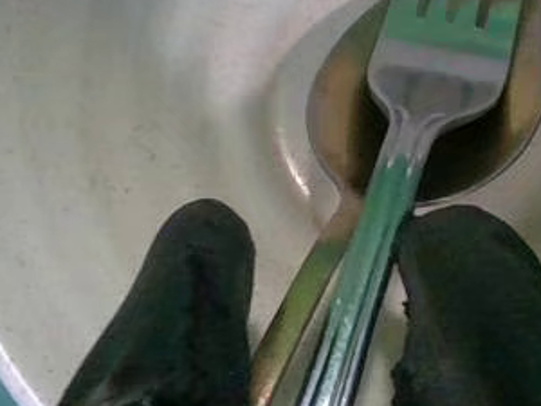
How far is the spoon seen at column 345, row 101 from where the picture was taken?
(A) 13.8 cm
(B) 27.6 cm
A
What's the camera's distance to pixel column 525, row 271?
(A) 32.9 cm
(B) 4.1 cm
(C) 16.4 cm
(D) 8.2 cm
D
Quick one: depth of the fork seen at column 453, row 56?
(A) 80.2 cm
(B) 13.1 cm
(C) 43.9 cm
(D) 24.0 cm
B
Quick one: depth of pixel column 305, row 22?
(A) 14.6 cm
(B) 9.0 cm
A
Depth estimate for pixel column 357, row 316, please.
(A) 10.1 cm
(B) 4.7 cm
A
